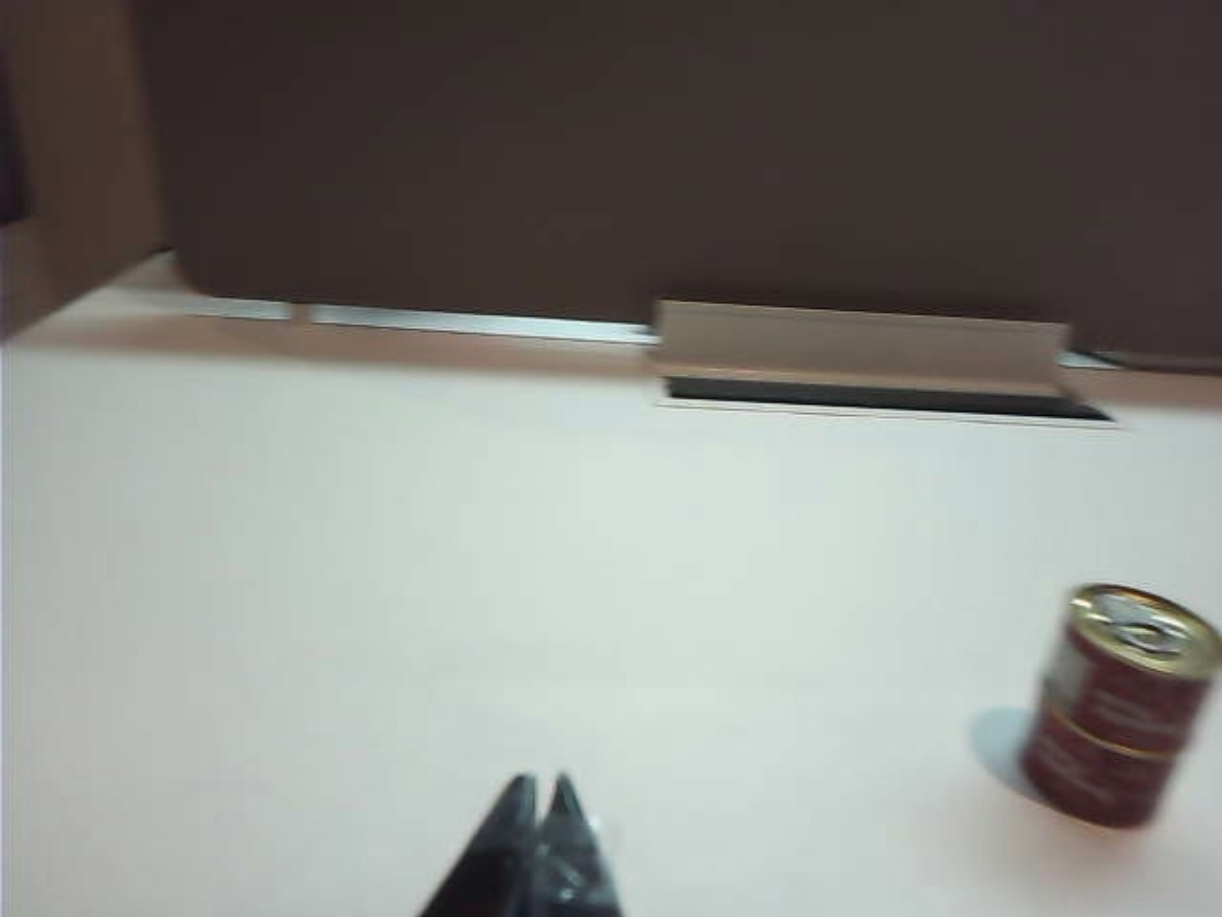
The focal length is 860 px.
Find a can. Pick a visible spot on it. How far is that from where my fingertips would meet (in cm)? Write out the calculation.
Where the fingertips would meet: at (542, 808), depth ~ 9.5 cm
Can: at (1135, 660), depth ~ 29.9 cm
Forward = object depth - fingertip depth = 29.9 - 9.5 = 20.4 cm
Right of the fingertips ~ 18.3 cm
Down from the fingertips ~ 3.0 cm
Total distance = sqrt(forward**2 + right**2 + down**2) = sqrt(20.4**2 + 18.3**2 + 3.0**2) = 27.6 cm
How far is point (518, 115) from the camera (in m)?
0.71
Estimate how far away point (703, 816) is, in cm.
31.6
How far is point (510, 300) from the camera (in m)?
0.79
